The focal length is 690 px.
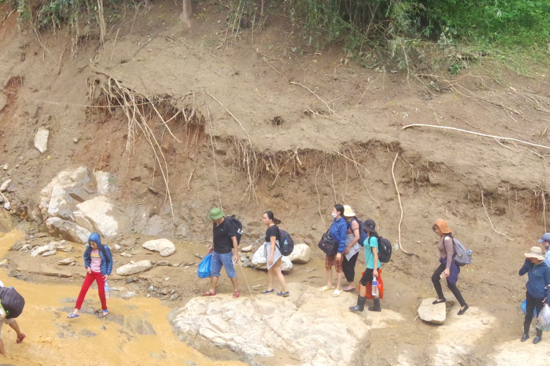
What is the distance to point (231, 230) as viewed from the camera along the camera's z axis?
9046 millimetres

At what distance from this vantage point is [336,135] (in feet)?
35.8

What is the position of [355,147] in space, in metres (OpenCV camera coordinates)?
(1.25, -0.56, 10.68)

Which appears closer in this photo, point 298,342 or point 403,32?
point 298,342

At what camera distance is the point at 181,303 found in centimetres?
962

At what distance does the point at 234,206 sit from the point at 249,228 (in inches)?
21.1

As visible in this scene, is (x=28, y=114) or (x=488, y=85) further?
(x=28, y=114)

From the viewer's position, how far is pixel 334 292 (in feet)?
30.1

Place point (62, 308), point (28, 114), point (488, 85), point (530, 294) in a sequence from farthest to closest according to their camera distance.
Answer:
point (28, 114), point (488, 85), point (62, 308), point (530, 294)

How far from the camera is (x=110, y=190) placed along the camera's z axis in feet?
39.5

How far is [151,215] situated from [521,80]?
6684 mm

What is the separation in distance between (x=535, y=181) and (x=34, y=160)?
892 cm

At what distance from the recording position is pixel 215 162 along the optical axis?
37.8ft

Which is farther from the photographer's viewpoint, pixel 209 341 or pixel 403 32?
pixel 403 32

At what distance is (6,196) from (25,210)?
60 centimetres

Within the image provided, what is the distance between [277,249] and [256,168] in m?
2.19

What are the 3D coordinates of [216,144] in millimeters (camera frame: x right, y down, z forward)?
(-977, -642, 11499)

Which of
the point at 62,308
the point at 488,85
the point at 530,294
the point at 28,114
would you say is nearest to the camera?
the point at 530,294

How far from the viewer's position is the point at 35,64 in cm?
1433

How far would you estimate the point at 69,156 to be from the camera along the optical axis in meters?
12.8

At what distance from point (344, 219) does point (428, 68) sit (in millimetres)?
4341

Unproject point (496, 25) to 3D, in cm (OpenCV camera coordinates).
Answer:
(406, -289, 1260)

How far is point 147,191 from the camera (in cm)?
1188
